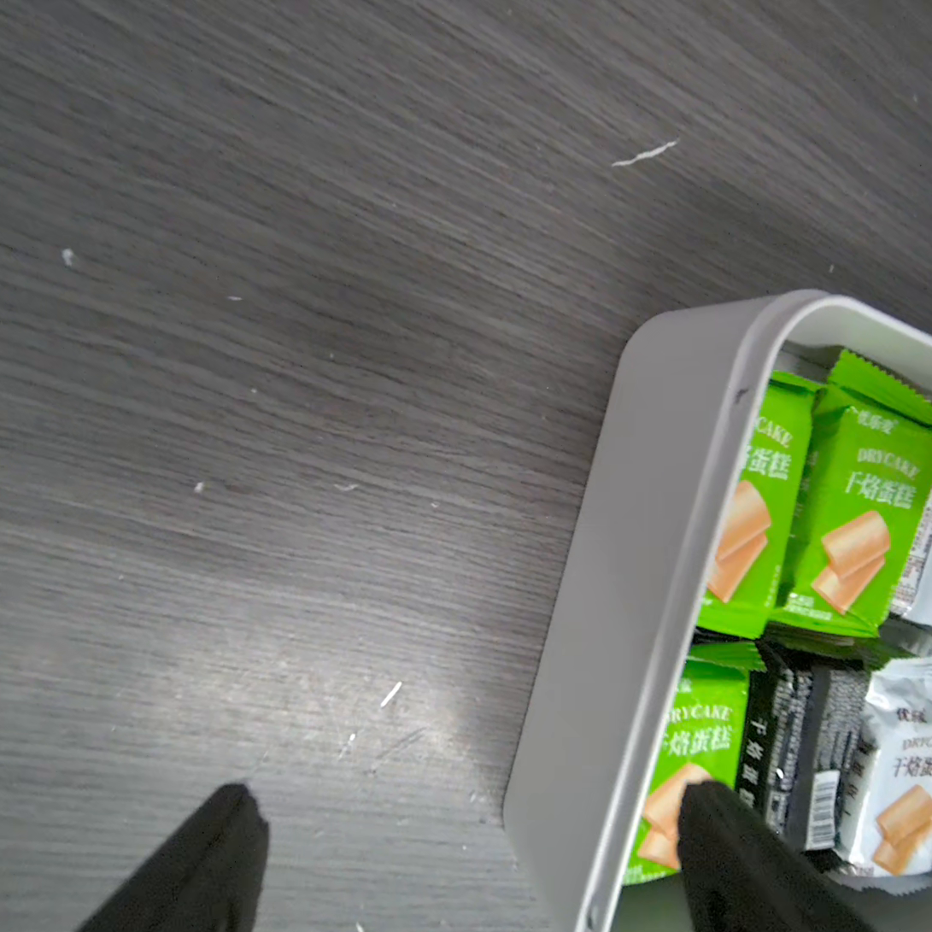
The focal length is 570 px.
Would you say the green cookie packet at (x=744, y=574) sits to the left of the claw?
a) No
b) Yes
a) No
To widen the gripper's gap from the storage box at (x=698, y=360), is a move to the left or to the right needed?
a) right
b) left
b) left
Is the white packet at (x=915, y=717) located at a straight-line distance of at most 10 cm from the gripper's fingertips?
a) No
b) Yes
a) No
